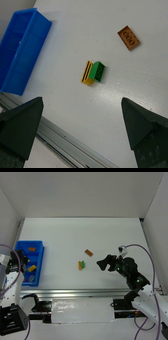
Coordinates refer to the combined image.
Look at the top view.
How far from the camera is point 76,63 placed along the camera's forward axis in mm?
432

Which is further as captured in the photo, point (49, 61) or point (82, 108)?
point (49, 61)

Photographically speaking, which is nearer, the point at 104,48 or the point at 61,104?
the point at 104,48

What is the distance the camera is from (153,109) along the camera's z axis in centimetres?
27.4

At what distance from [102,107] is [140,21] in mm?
239

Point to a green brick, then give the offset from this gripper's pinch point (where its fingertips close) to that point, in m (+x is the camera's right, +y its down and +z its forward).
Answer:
(97,71), offset (0.038, -0.050, 0.202)

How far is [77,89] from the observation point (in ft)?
1.31

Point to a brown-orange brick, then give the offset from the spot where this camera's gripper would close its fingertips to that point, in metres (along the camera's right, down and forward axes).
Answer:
(128,37), offset (0.116, -0.135, 0.193)

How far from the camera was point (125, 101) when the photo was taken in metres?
0.13

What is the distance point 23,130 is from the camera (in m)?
0.11

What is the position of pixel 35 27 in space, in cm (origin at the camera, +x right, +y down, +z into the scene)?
(-18.4, -21.8, 52.6)

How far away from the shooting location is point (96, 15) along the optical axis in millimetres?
438

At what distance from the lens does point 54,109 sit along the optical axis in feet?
1.42

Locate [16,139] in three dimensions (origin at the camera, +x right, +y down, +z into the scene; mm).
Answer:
(-47, 39, 97)

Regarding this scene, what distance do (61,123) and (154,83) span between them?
272mm

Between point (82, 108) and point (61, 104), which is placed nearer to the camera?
point (82, 108)

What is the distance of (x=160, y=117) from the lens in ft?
0.29

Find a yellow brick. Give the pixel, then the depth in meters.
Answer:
(87,73), 0.358 meters

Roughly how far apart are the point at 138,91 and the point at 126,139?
0.11 metres

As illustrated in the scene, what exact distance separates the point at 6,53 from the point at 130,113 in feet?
2.23
